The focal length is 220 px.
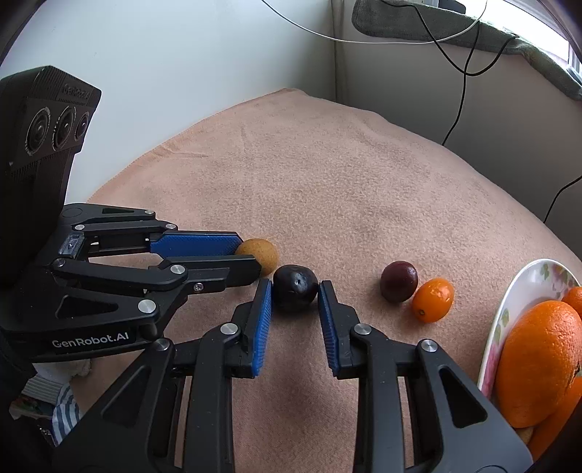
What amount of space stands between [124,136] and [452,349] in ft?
1.25

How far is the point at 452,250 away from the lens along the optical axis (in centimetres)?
13.1

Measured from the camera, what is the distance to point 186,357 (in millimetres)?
65

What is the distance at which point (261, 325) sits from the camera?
0.274ft

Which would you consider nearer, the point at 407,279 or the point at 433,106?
the point at 407,279

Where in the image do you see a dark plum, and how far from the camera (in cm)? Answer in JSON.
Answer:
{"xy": [295, 292], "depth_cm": 11.1}

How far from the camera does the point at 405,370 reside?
0.203 ft

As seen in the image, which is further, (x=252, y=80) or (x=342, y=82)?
(x=342, y=82)

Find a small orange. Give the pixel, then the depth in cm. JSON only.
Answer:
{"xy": [433, 299], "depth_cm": 9.9}

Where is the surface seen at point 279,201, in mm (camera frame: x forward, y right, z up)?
(177, -10, 22)

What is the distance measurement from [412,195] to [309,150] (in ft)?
0.36

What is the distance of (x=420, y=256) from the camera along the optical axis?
0.13 meters

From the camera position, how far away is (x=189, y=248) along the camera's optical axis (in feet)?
0.41

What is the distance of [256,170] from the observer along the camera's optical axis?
0.672ft

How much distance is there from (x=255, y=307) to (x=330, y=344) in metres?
0.04

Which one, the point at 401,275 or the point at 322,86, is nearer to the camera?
the point at 401,275

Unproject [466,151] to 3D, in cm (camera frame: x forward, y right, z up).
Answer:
(27.3, 29.0, 13.0)

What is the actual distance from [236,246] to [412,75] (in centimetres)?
38.3

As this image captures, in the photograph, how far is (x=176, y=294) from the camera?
8.2 centimetres

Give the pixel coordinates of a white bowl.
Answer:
[509, 309]
